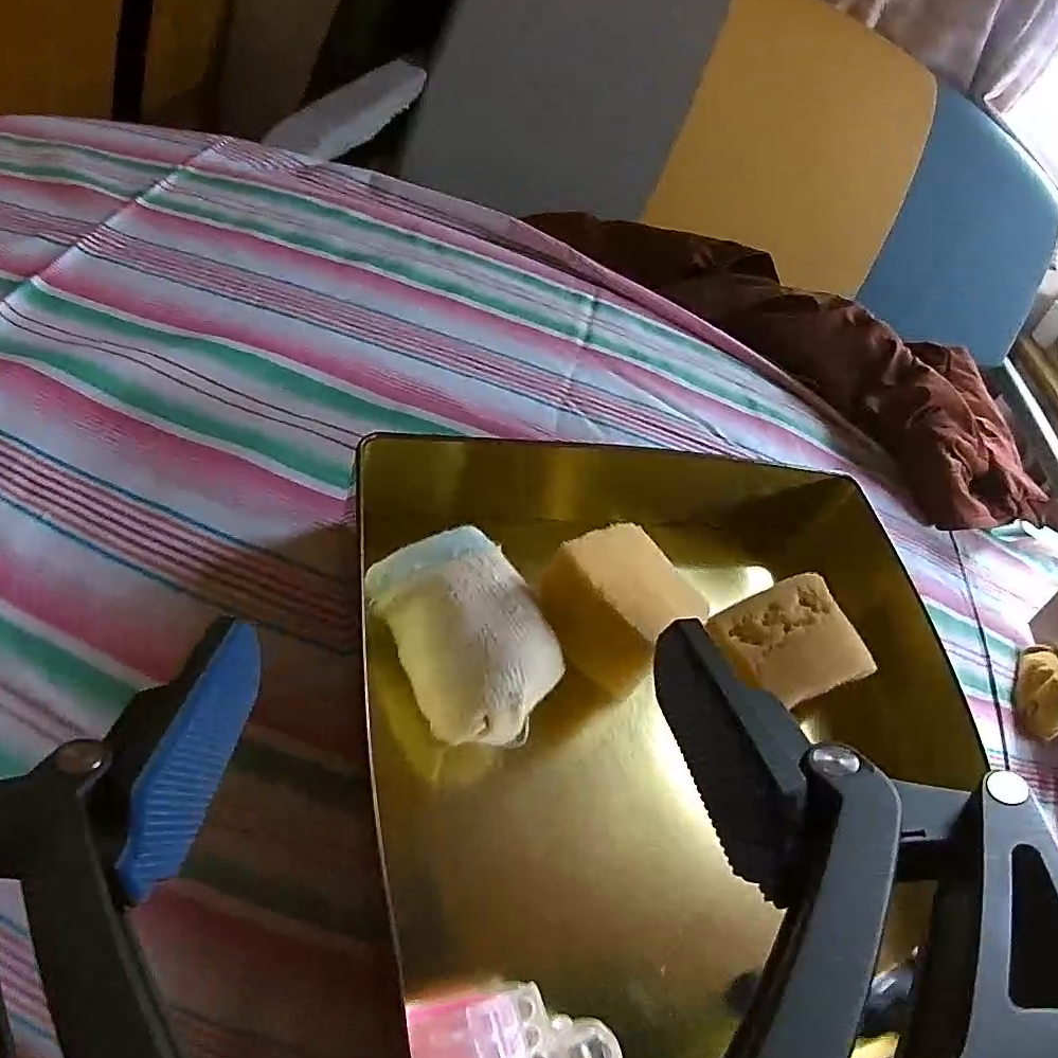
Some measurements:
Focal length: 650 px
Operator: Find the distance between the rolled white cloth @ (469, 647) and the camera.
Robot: about 0.210 metres
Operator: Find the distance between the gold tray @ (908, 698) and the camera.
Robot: about 0.255 metres
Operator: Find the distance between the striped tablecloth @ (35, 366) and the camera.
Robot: about 0.285 metres
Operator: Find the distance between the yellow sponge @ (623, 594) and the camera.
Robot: about 0.223 metres
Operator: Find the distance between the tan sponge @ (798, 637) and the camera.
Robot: about 0.255 metres
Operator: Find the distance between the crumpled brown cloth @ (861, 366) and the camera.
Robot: about 0.452 metres
